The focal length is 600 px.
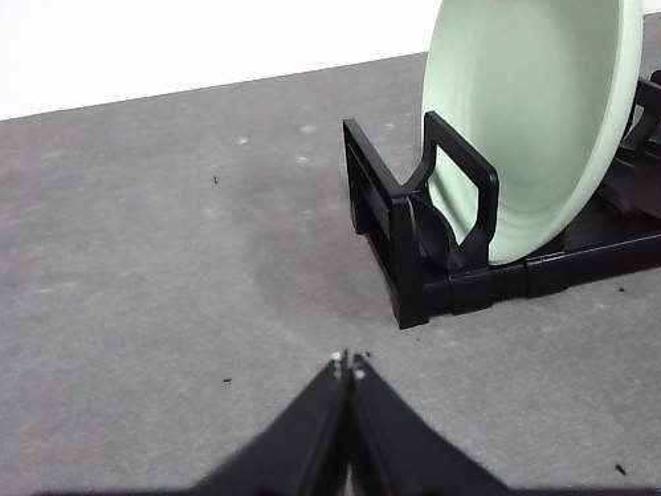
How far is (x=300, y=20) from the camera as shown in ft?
2.417

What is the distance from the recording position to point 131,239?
1.451 feet

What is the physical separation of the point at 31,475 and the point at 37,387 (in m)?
0.058

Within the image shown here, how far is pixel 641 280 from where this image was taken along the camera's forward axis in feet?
1.103

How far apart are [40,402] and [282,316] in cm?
13.0

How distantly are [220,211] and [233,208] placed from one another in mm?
10

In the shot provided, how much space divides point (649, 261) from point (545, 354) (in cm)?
10.1

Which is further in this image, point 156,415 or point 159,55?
point 159,55

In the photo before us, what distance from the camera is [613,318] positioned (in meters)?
0.312

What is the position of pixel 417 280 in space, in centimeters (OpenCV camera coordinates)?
(4.7, 1.7, 31.9)

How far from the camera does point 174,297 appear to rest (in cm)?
37.3

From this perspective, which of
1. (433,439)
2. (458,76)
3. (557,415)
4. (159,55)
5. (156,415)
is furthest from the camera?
(159,55)

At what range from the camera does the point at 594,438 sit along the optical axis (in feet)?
0.823

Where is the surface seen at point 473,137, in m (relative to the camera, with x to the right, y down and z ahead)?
(0.093, -0.072, 0.390)

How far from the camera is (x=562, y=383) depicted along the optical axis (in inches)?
10.97

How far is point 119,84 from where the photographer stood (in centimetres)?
72.7

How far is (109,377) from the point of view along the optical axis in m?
0.319

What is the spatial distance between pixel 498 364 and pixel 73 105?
62.3cm

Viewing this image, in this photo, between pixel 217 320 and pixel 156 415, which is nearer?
pixel 156 415

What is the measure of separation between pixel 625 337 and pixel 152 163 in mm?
424

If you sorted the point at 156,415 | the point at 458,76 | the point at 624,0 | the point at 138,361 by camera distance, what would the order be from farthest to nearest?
1. the point at 458,76
2. the point at 138,361
3. the point at 156,415
4. the point at 624,0

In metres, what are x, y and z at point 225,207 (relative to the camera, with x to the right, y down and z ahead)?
(-0.081, -0.032, 0.471)

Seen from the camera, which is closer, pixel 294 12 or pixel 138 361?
pixel 138 361
